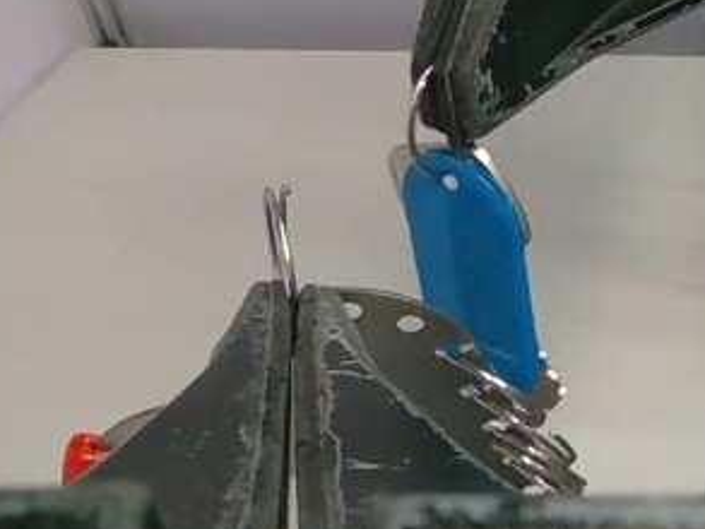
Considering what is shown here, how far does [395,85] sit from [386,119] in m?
0.051

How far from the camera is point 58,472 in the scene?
2.145 ft

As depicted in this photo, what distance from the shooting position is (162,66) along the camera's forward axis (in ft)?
3.392

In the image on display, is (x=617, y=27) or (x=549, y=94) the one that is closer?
(x=617, y=27)

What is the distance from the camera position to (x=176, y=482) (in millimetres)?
81

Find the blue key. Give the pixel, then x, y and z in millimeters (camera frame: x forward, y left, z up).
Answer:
[472, 256], at (157, -18, 2)

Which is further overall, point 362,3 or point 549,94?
point 362,3

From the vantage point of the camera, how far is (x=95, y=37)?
1.135 m

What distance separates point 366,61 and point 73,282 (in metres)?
0.344

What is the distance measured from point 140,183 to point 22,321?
0.549 feet

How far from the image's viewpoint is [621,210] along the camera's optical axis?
731 mm

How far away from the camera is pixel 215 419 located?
0.095 metres

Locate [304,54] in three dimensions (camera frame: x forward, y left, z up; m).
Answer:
(0.989, 0.048, 0.205)

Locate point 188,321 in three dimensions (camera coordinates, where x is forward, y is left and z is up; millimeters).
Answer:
(737, 117, -39)

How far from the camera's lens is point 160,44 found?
114.2 centimetres

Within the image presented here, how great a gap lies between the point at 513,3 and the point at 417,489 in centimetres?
8.7

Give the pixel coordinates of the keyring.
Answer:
(277, 232)

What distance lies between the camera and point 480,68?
0.477 feet

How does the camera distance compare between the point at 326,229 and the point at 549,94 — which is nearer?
the point at 326,229
